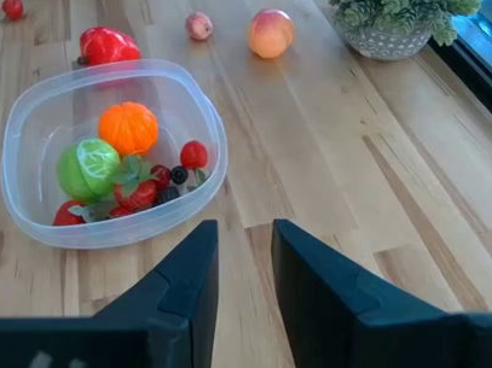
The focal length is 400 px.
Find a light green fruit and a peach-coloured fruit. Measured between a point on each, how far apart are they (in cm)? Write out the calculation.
Light green fruit: pixel (88, 163), depth ≈ 29.4 cm
Peach-coloured fruit: pixel (271, 28), depth ≈ 42.0 cm
Difference in the image plane ≈ 21.4 cm
Depth difference = 42.0 − 29.4 = 12.6 cm
Straight-line distance = √(difference in the image plane² + depth difference²) = √(21.4² + 12.6²) = 24.8 cm
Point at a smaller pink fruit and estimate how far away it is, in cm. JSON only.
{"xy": [198, 22], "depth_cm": 45.3}
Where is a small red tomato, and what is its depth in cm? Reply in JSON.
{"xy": [194, 157], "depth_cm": 33.1}
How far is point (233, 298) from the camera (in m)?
0.283
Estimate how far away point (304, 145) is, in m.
0.371
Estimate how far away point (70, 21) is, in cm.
49.5
